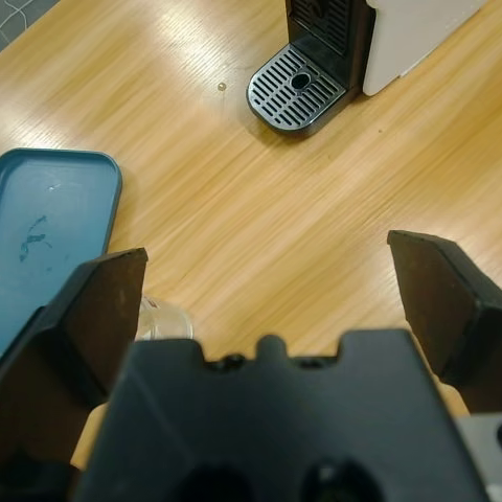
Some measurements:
- Determine the physical width of the grate located at <290, 91>.
(A) 1.6 inches
(B) 3.0 inches
- B
- What is the depth value of the grate located at <290, 91>?
(A) 12.1 inches
(B) 20.0 inches
(C) 7.3 inches
(D) 4.4 inches
- A
